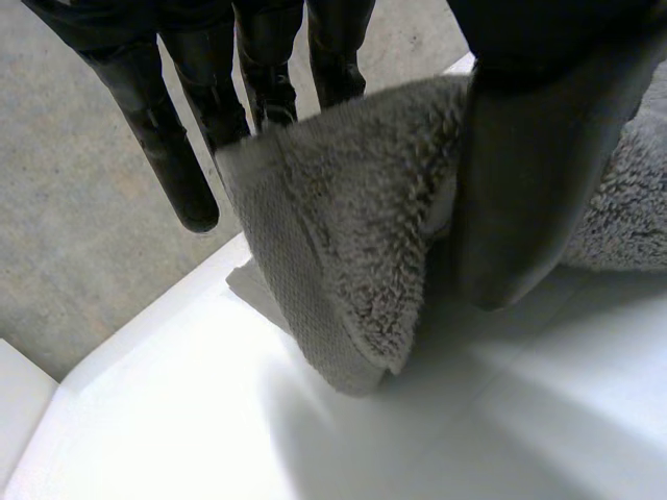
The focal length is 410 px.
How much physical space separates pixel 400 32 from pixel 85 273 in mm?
631

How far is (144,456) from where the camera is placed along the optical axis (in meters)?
0.259

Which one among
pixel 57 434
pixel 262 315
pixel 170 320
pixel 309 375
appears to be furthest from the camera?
pixel 170 320

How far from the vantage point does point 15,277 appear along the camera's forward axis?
1.796 feet

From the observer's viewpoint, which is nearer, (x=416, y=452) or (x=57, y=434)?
(x=416, y=452)

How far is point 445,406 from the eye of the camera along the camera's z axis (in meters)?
0.154

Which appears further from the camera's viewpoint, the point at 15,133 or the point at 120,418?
the point at 15,133

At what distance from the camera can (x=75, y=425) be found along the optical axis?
386mm

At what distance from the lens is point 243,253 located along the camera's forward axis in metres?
0.529

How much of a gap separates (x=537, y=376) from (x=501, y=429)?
0.076ft

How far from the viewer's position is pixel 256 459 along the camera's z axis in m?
0.193

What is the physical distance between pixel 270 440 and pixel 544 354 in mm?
131

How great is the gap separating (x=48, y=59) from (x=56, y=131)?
8.9 cm

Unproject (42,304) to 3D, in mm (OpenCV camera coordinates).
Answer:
(-407, 71, 564)

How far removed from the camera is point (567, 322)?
0.502 feet

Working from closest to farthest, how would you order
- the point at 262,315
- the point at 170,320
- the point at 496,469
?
the point at 496,469, the point at 262,315, the point at 170,320

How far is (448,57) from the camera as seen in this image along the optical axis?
74.0cm

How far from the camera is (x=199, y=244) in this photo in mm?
630

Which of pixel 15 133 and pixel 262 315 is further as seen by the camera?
pixel 15 133

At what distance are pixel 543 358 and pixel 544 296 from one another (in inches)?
1.29

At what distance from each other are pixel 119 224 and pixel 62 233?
0.073 m

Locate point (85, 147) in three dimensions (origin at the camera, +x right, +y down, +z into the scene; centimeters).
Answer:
(-33.8, -14.5, 55.2)

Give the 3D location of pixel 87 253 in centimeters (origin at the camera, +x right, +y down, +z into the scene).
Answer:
(-35.0, 0.0, 57.4)
